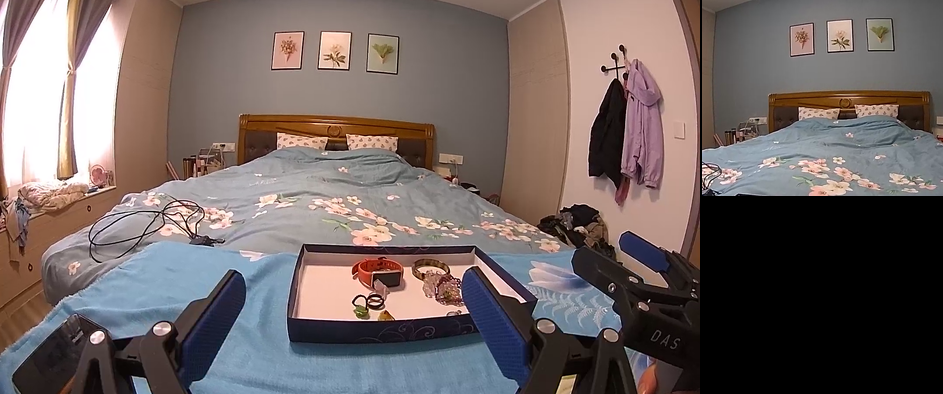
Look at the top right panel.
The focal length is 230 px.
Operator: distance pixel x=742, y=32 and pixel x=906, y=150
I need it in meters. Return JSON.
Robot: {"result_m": 2.56}
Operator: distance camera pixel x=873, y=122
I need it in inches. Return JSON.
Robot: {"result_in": 79}
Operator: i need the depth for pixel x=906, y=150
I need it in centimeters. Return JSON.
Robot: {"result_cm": 130}
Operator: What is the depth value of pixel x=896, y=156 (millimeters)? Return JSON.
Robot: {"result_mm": 1199}
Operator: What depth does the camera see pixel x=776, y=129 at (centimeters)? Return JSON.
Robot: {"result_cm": 255}
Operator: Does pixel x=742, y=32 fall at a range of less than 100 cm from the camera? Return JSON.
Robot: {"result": false}
